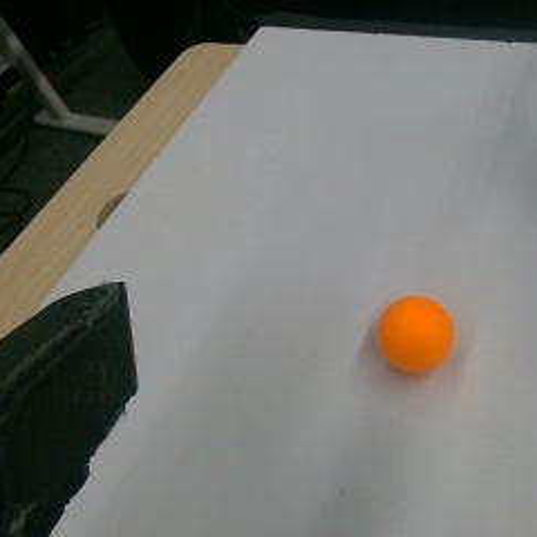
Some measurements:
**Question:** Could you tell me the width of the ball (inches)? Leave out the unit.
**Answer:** 1.6

